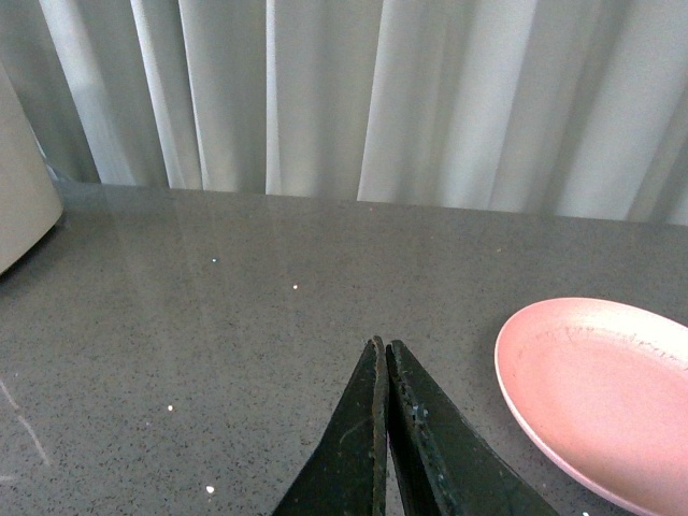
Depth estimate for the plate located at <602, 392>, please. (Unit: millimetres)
369
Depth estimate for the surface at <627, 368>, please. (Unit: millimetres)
392
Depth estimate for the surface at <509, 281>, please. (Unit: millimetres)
515
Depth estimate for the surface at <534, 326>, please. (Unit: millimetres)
427
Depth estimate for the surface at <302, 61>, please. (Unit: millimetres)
576
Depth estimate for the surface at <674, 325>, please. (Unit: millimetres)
415
